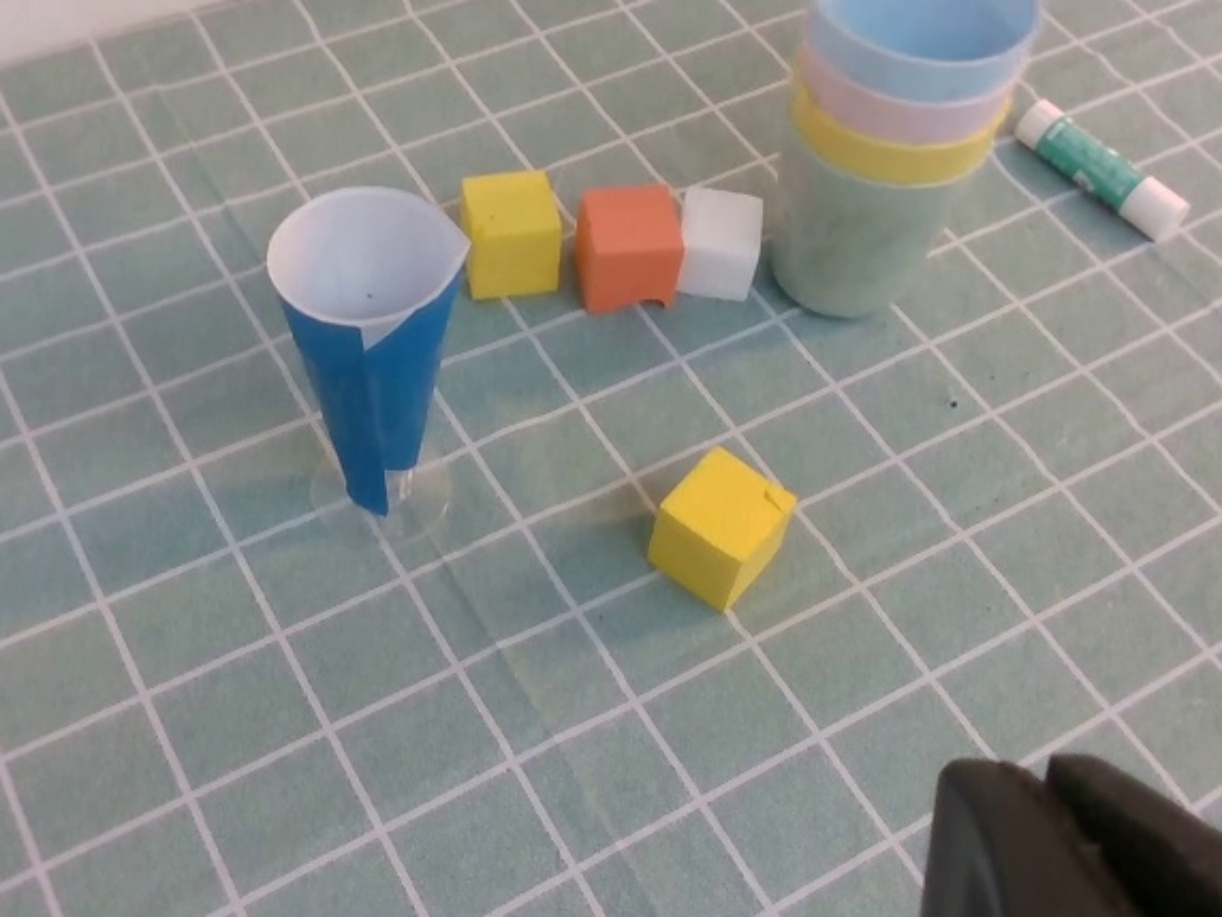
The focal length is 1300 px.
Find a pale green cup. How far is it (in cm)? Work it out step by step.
Location: (862, 238)
Endpoints: (777, 212), (931, 249)
Apparent span = √((931 - 777)² + (249 - 212)²) = 158 px
Physical span ≈ 6.2 cm
Depth = focal length × physical span / apparent span = 1300 × 6.2 / 158 = 51.0 cm
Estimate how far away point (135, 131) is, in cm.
58.5
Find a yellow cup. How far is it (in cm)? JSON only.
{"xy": [896, 152], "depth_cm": 45.4}
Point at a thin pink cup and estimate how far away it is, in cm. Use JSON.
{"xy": [909, 105], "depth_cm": 43.8}
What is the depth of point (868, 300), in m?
0.530
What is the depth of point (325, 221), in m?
0.384
